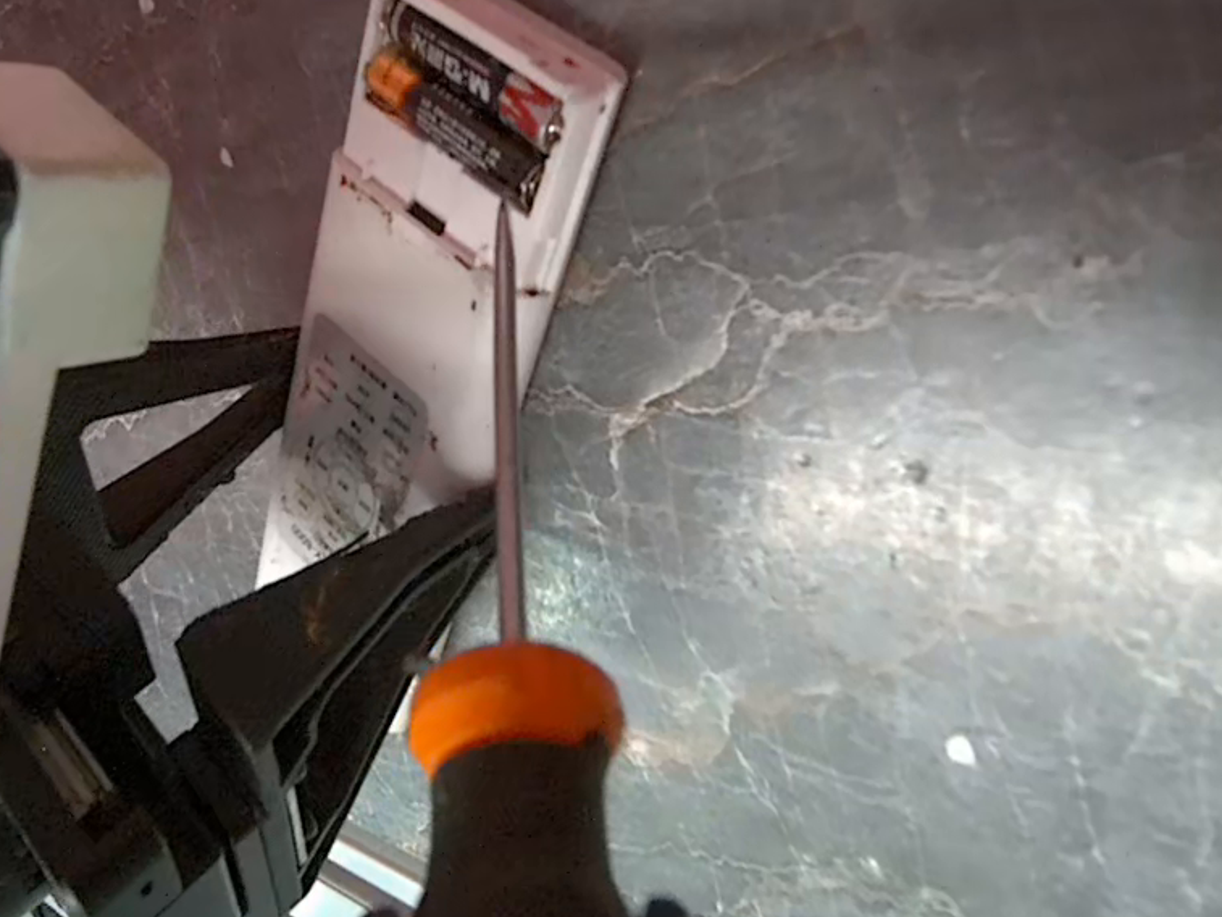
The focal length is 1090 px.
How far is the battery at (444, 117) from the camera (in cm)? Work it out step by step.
Real size ~ 4.0 cm
Edge pixels: (369, 61), (538, 187)
Apparent size = sqrt((538 - 369)**2 + (187 - 61)**2) = 211 px
Depth = focal length * real size / apparent size = 1090 * 4.0 / 211 = 20.7 cm
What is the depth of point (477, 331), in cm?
20.4
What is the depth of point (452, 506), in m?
0.214
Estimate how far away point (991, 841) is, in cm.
17.5
